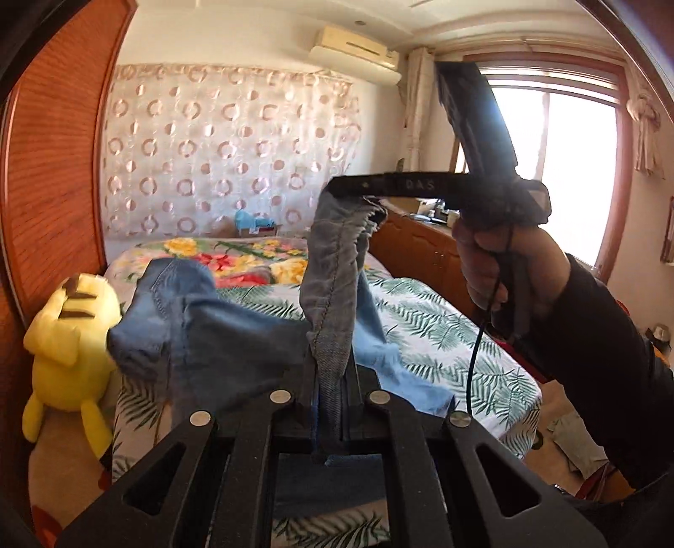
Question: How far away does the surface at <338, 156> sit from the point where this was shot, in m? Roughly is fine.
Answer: 2.1

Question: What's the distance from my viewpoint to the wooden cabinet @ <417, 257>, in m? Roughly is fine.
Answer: 1.8

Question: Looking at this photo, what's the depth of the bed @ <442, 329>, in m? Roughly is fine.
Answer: 0.5

